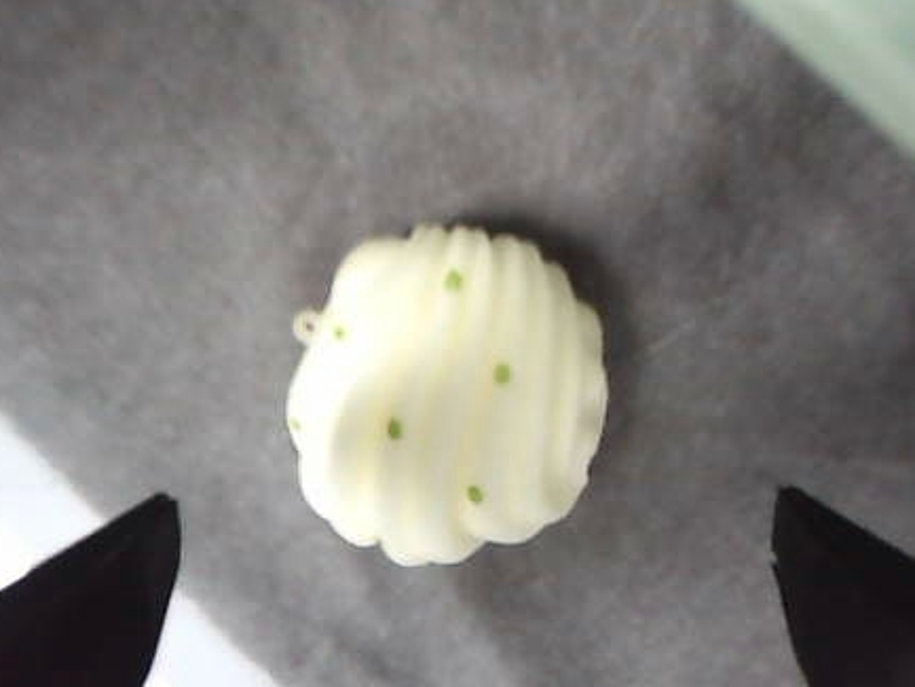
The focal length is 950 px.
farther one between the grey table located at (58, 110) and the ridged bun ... the grey table
